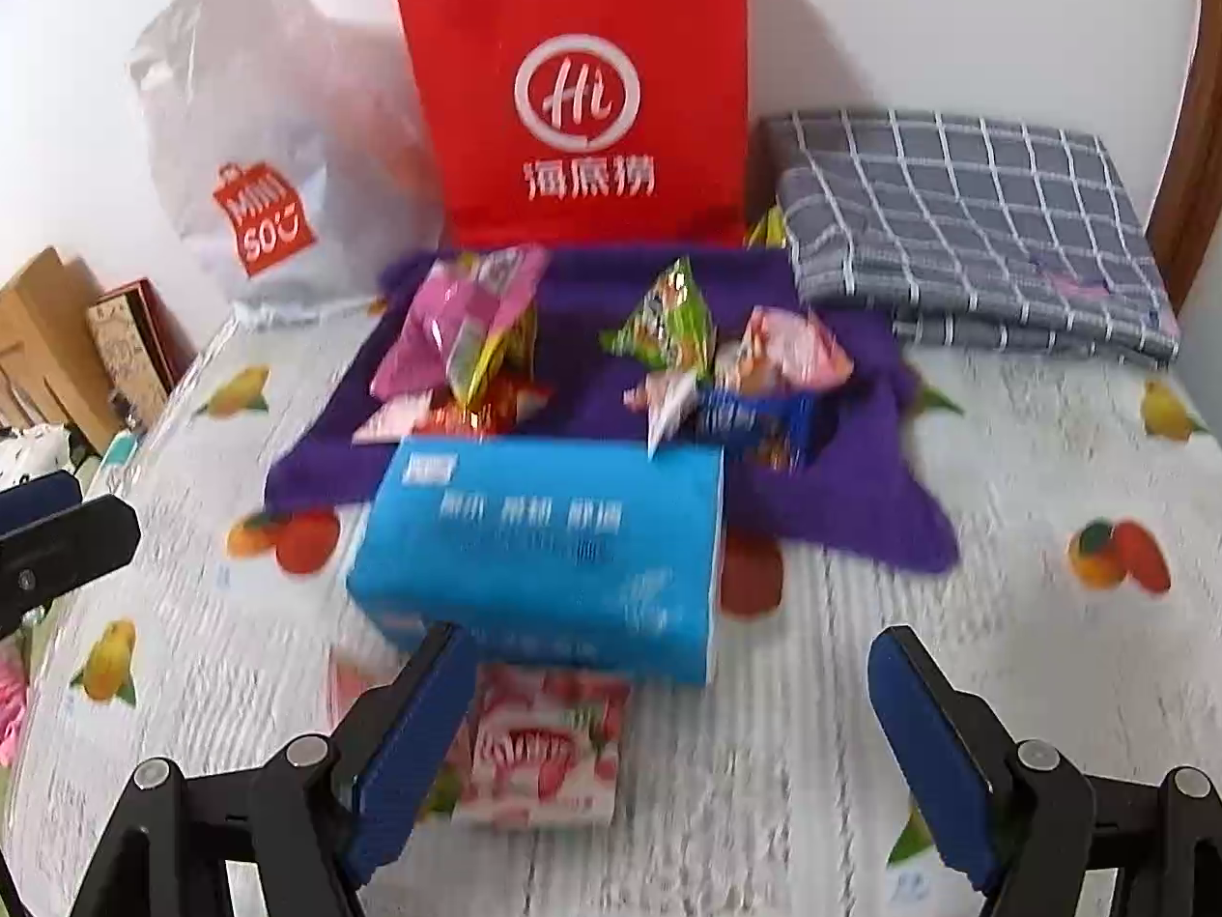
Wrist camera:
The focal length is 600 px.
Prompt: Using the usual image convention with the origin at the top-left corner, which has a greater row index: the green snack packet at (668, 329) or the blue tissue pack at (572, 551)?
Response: the blue tissue pack

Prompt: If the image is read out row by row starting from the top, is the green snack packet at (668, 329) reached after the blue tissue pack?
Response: no

